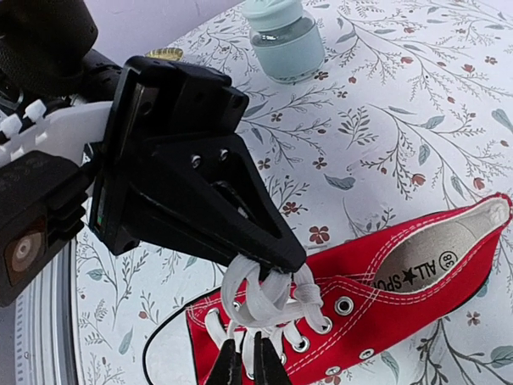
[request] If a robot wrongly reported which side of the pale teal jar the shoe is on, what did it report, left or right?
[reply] left
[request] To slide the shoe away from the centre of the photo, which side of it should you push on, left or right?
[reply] left
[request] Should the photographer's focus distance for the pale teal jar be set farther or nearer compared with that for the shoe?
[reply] farther
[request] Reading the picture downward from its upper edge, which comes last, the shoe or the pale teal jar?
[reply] the shoe
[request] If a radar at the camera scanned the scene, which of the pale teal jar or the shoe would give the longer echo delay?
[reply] the pale teal jar
